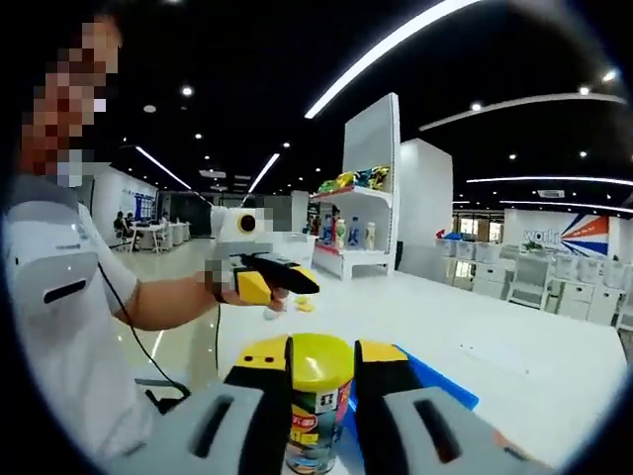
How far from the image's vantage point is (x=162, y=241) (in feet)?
15.474

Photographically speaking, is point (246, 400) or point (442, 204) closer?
point (246, 400)

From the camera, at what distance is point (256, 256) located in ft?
0.898

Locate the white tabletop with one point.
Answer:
(514, 346)

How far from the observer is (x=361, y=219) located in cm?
150.5

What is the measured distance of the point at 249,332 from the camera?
1.677ft

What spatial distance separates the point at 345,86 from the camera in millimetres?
1822

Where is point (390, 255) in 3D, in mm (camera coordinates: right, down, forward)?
(408, 115, 1310)

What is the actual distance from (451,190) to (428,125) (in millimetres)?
1269

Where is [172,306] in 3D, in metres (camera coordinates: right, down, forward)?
(-0.272, 0.120, 0.278)

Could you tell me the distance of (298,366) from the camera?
0.410 ft

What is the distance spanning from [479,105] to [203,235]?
770.8 cm

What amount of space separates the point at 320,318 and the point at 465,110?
9.903ft

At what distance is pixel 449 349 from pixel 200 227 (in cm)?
736.2

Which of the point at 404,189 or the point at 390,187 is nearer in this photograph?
the point at 390,187

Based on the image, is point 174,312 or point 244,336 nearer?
point 174,312

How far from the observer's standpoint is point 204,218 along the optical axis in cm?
617.1

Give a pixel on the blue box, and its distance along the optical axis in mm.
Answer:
[440,381], 247 mm

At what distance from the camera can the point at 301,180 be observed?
5.777 meters
